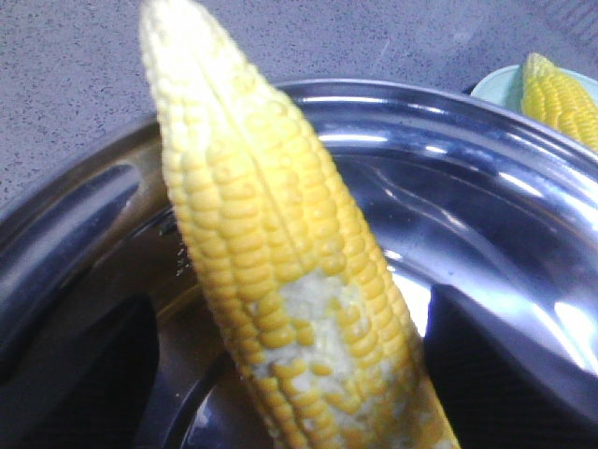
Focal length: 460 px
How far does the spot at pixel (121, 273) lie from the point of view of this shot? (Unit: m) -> ~0.140m
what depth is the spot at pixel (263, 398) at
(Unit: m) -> ~0.101m
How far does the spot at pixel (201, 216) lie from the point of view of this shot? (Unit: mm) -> ~93mm
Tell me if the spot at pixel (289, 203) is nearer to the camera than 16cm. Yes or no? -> Yes
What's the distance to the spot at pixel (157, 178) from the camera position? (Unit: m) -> ~0.131m
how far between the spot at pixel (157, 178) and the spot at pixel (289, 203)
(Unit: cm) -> ~5.3cm
